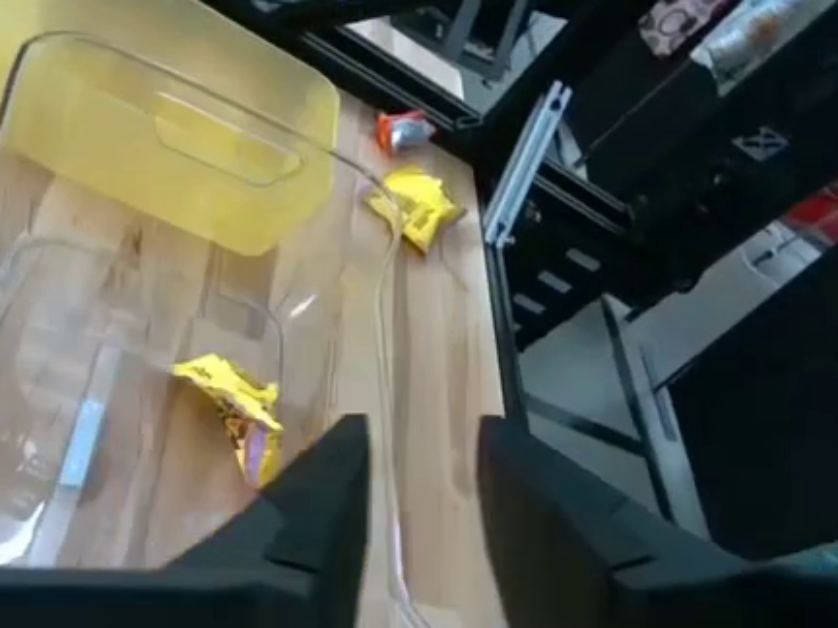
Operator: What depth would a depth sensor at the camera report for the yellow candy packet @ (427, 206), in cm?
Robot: approx. 50.6 cm
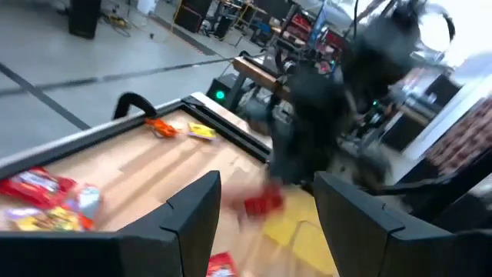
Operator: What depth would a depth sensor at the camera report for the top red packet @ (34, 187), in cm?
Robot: approx. 34.7 cm
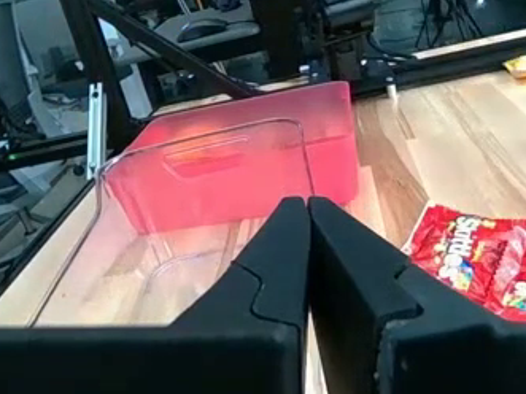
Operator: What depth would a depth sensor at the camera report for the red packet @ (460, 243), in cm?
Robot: approx. 33.6 cm
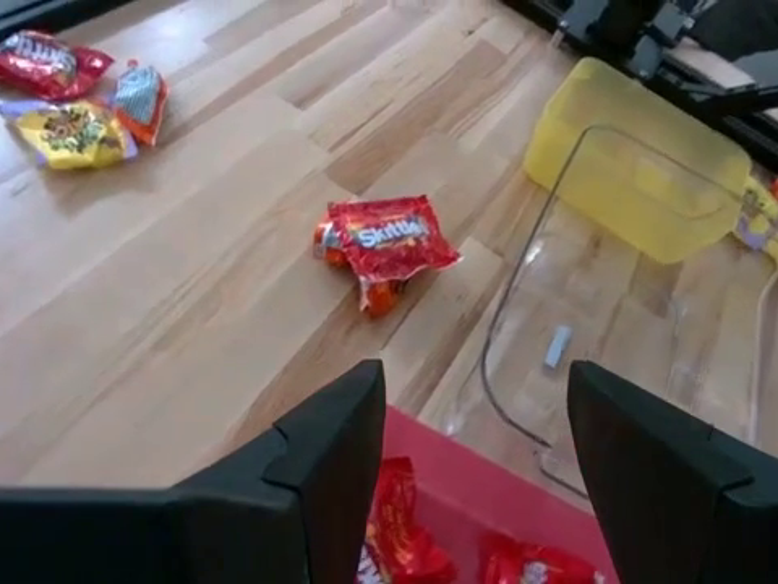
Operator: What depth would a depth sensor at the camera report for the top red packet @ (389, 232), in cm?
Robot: approx. 36.9 cm
